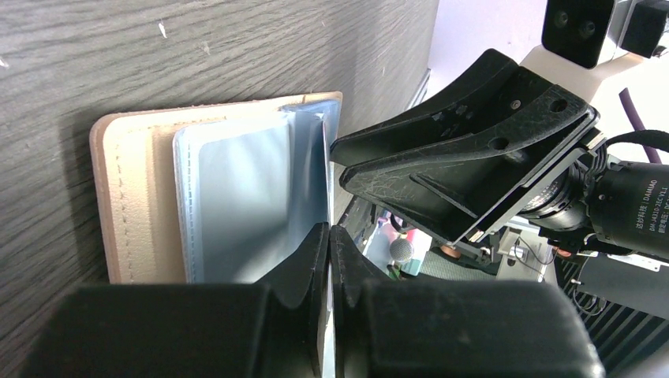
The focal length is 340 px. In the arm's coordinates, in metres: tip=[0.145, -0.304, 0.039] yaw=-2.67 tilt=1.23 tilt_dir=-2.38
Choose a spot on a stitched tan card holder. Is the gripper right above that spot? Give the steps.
Stitched tan card holder: pixel (126, 197)
Spot straight below the gripper: (292, 223)
Gap right in the image ≈ -0.062 m
Gap up in the image ≈ 0.054 m
Image right, in the arm's axes = (cos(yaw), sin(yaw)) = (cos(-2.67), sin(-2.67)) = (-0.891, -0.454)
Image up, in the arm's axes = (-sin(yaw), cos(yaw)) = (0.454, -0.891)
Move = gap right × image right + gap up × image up = -0.062 × (-0.891, -0.454) + 0.054 × (0.454, -0.891) = (0.080, -0.020) m
Goal = tip + move = (0.145, -0.304) + (0.080, -0.020) = (0.225, -0.324) m
Length of the move = √(0.080² + (-0.020)²) = 0.082 m
Lined up (within 0.02 m)? 0.082 ≥ 0.02, so no
